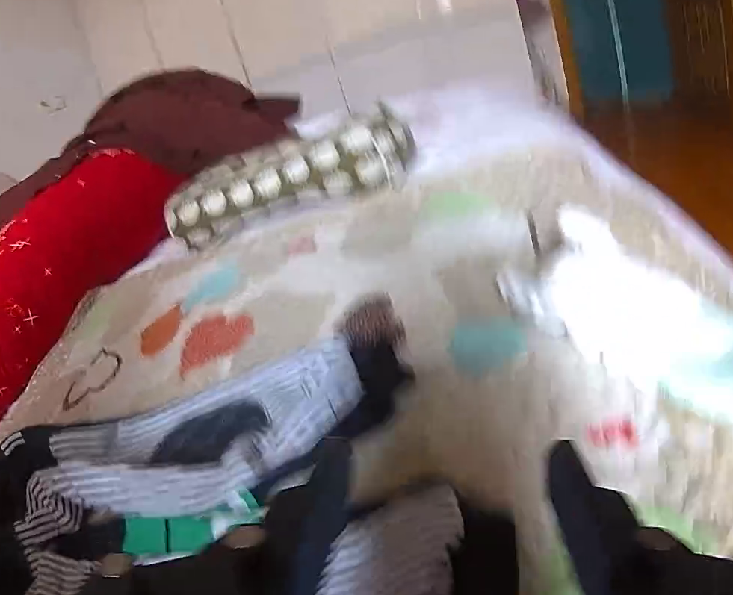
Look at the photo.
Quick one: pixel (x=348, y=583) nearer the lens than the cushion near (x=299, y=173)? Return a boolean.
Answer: True
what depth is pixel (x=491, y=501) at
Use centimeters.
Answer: 19.5 centimeters
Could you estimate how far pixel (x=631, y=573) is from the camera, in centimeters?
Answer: 5.8 centimeters
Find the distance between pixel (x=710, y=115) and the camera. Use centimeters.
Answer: 191.5 centimeters
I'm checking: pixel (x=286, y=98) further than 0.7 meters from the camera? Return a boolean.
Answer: True
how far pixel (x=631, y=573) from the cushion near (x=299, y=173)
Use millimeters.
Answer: 638 millimeters
